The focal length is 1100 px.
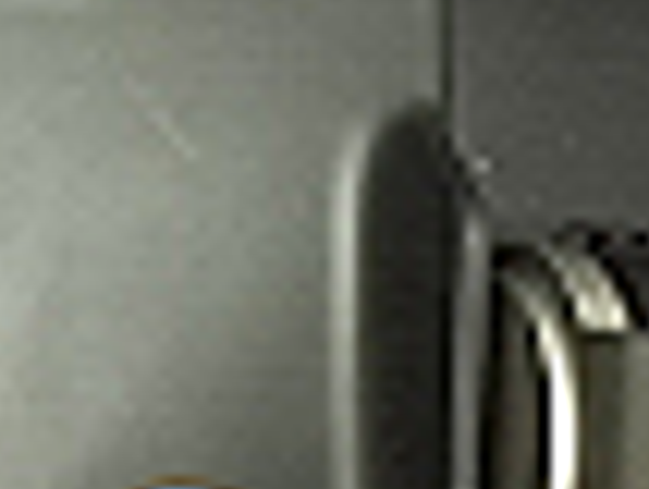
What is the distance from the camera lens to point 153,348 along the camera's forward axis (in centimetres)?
39.1

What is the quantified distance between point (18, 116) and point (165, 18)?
0.07 m

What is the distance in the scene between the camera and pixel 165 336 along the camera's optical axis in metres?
0.39

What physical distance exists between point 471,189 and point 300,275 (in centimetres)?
7.1

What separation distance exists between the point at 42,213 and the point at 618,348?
0.20 meters

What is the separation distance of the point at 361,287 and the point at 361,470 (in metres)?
0.07

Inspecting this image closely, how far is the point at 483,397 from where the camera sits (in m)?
0.38

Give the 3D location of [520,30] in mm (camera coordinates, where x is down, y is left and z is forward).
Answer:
(-95, -87, 483)

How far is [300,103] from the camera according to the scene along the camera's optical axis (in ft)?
1.38

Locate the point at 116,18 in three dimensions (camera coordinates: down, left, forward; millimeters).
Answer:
(-85, 77, 410)

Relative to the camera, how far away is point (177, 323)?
15.54 inches

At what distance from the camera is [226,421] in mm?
393

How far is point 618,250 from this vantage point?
384 millimetres

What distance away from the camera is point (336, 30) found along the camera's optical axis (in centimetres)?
43.0

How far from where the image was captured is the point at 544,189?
0.47 m

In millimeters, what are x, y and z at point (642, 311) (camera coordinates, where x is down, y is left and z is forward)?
(22, -103, 353)

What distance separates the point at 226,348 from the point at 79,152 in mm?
88

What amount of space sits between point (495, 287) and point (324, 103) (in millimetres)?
101
